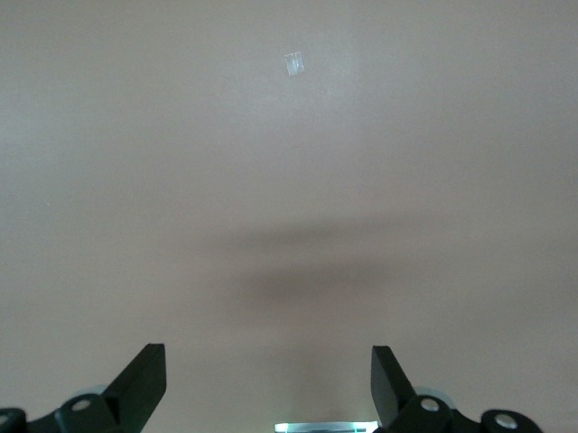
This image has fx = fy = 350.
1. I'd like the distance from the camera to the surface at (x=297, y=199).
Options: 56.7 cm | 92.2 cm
56.7 cm
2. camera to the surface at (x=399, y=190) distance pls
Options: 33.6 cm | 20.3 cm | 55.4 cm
55.4 cm
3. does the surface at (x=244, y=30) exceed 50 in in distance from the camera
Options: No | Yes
No
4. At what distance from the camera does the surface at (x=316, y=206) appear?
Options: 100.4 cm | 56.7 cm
56.7 cm
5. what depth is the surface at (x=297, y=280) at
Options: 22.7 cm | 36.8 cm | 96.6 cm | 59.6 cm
59.6 cm
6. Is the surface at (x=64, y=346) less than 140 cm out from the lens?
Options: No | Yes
Yes
